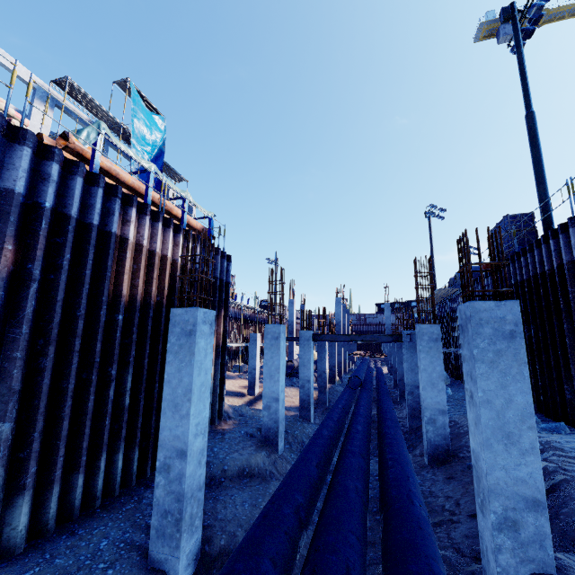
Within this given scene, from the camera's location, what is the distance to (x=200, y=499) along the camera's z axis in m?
5.16

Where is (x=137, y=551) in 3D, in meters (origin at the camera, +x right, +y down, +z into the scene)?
(-2.61, 4.60, 5.02)

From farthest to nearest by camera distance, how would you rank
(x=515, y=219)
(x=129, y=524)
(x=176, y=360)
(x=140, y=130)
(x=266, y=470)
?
(x=140, y=130), (x=515, y=219), (x=266, y=470), (x=129, y=524), (x=176, y=360)

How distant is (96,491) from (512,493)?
25.5ft

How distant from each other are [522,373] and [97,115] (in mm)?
27311

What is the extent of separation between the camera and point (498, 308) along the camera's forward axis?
3.97 metres

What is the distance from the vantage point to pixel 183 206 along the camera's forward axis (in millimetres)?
10938

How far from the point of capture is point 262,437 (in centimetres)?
949

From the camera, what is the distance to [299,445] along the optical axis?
11719 mm

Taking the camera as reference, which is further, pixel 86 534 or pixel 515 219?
pixel 515 219

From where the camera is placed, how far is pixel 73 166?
618cm

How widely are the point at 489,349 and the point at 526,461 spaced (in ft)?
4.55

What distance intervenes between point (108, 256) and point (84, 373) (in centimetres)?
268

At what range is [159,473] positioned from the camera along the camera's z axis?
16.2 feet

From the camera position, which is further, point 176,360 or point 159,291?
point 159,291

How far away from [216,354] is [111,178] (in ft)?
23.0

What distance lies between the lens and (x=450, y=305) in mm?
22156

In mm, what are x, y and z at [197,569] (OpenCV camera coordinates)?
(-1552, 4841, 4941)

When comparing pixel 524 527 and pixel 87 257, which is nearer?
pixel 524 527

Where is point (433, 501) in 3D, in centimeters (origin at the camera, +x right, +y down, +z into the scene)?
(314, 461, 619)

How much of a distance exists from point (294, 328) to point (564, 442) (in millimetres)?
24422

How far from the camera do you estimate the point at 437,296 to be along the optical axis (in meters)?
21.9

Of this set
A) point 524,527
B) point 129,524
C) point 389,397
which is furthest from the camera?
point 389,397
